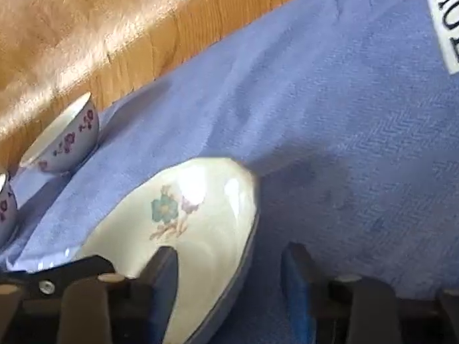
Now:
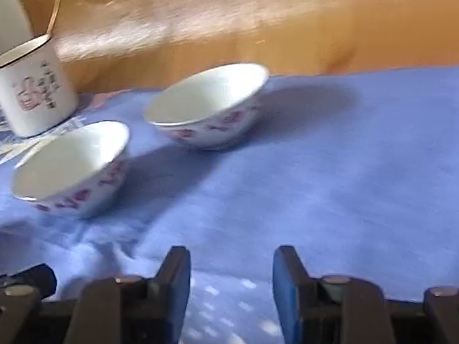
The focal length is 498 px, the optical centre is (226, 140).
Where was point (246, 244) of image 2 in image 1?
[73, 228]
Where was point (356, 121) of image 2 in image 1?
[162, 104]
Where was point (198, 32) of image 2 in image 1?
[71, 81]
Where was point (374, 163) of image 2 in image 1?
[161, 132]
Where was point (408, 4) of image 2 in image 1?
out of view
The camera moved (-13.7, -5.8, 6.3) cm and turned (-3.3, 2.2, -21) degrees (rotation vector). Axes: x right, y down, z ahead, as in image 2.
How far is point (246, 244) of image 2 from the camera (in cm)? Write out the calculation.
In image 1: (73, 228)
Lens distortion: too large to triangulate
Depth by eye ≈ 25.8 cm
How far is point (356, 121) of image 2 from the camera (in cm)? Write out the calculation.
In image 1: (162, 104)
Lens distortion: small
Without the rotation = (162, 104) rotated by (3.3, -2.2, 21) degrees = (165, 51)
Parallax in x = 165 - 356 = -191 px
Pixels from centre = 165 - 226 = -61 px
Depth = (focal length * move right - pixels from centre * move ahead) / parallax = (498 * (-13.7) - (-61) * 6.3) / (-191) = (-6822.6 - (-384.3)) / (-191) = -6438.3 / (-191) = 33.7 cm
